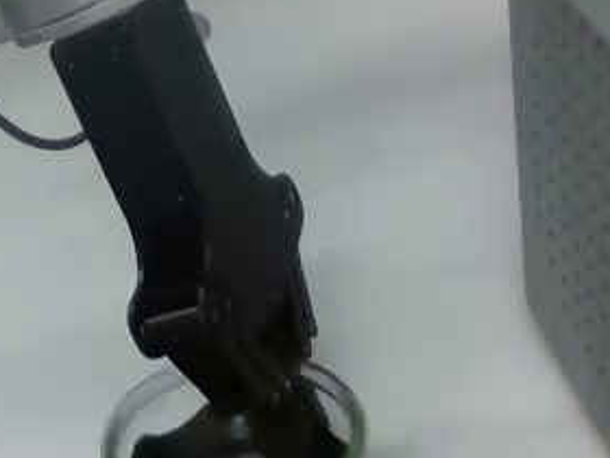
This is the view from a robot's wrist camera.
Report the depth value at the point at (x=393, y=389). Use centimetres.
43.9 centimetres.
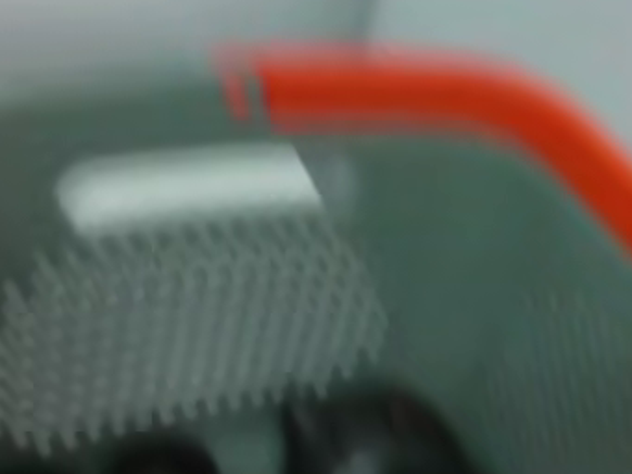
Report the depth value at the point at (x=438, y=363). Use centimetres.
50.2 centimetres.
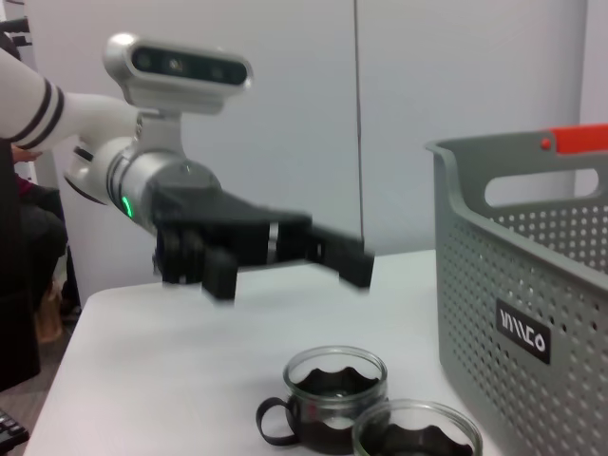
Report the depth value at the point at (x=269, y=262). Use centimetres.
34.7 centimetres.
